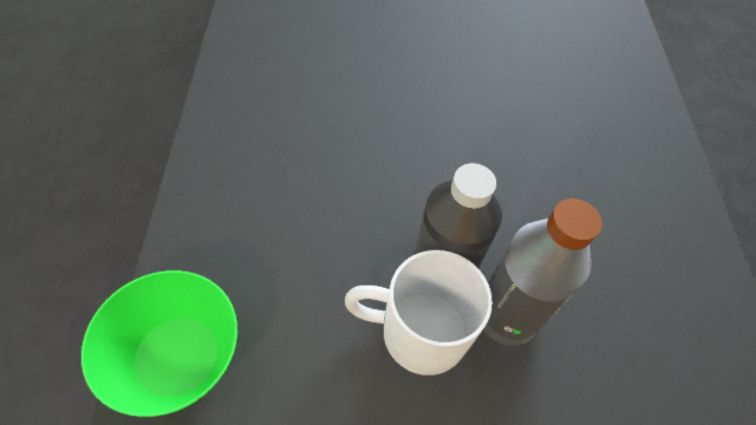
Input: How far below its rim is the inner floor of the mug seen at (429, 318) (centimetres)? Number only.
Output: 7.5
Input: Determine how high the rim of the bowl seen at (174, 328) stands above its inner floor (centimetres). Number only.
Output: 4.2
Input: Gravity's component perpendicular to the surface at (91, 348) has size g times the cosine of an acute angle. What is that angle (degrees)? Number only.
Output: 73
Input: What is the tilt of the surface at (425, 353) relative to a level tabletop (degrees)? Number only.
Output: 90
